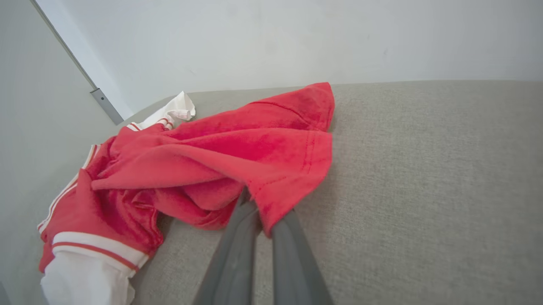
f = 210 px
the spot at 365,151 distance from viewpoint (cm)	20
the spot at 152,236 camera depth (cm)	19
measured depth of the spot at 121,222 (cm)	19
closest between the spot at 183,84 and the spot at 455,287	spot at 455,287
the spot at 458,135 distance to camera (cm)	18
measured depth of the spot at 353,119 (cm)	25
